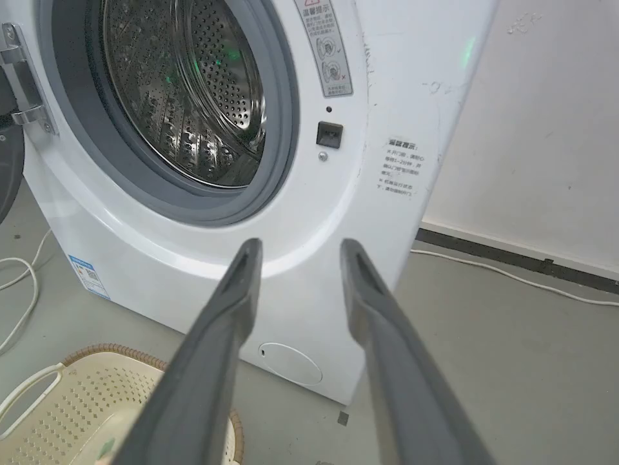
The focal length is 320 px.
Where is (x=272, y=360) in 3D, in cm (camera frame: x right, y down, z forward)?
(-6.4, 21.8, 53.9)

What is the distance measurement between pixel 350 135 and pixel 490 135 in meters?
0.582

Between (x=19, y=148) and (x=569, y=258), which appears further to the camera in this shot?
(x=569, y=258)

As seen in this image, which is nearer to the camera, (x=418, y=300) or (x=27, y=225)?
(x=418, y=300)

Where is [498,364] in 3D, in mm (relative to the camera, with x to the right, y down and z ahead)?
(382, 267, 651)

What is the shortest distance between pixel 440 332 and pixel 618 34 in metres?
0.641

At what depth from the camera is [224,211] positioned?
0.391 meters

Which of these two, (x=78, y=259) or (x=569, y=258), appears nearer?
(x=78, y=259)

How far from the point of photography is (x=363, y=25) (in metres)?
0.215

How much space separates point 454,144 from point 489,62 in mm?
177

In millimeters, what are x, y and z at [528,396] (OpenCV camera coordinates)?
(413, 309, 605)

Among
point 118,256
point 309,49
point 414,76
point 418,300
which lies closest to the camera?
point 414,76

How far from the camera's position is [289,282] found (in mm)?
397

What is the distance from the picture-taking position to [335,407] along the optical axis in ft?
1.871

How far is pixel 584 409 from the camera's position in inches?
23.20

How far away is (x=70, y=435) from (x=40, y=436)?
0.168 ft

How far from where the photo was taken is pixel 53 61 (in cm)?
35.1

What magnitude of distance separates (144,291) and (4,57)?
1.307 ft

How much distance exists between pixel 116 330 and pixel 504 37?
977 mm

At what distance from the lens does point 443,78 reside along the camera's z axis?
21.7cm

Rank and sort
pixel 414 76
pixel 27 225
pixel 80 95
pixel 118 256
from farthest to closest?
pixel 27 225
pixel 118 256
pixel 80 95
pixel 414 76

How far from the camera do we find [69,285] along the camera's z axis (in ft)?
2.358

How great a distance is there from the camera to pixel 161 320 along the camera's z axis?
2.038 ft
